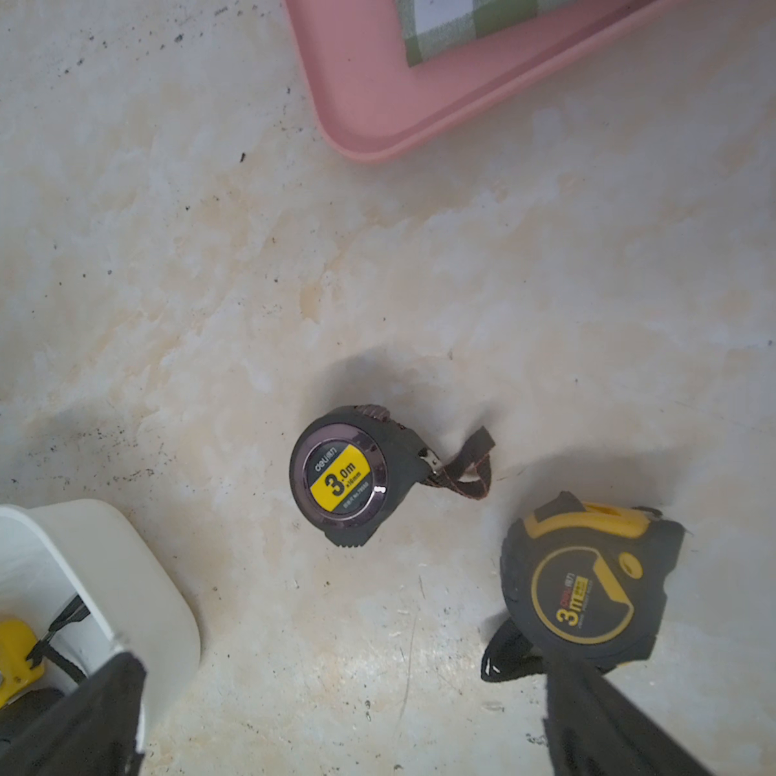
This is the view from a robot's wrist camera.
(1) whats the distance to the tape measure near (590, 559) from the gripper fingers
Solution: The gap from the gripper tips to the tape measure near (590, 559) is around 5 inches.
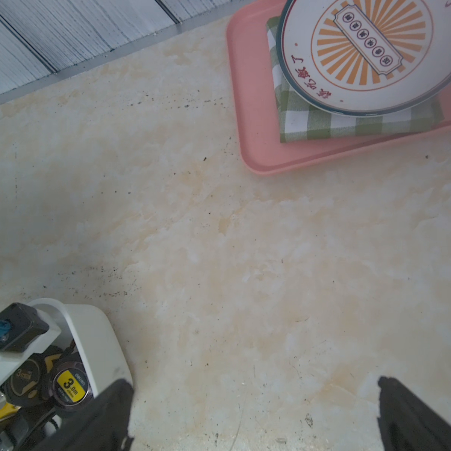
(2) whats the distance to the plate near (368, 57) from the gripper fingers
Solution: The gap from the gripper tips to the plate near (368, 57) is around 12 inches.
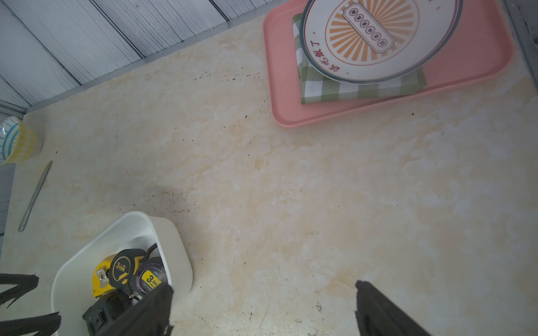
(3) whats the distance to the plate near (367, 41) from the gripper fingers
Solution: The gap from the gripper tips to the plate near (367, 41) is around 12 inches.
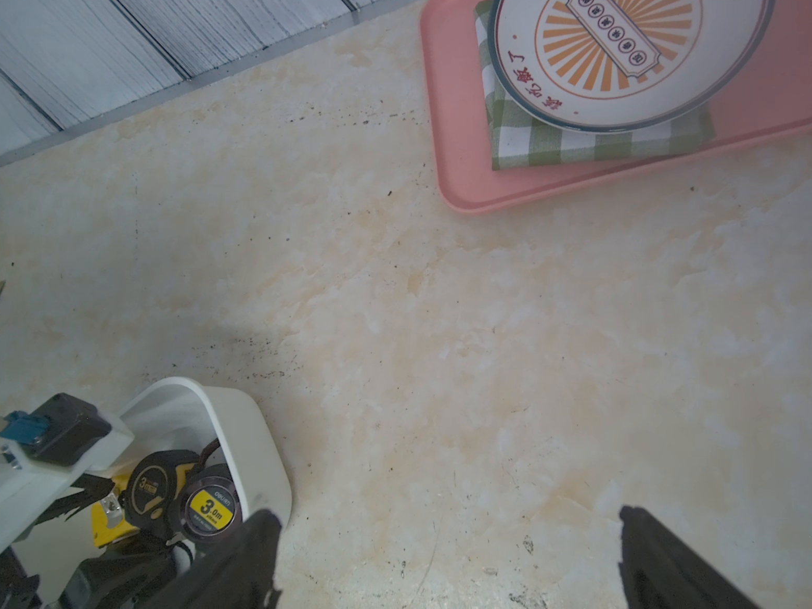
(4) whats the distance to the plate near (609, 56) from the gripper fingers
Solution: The gap from the gripper tips to the plate near (609, 56) is around 12 inches.
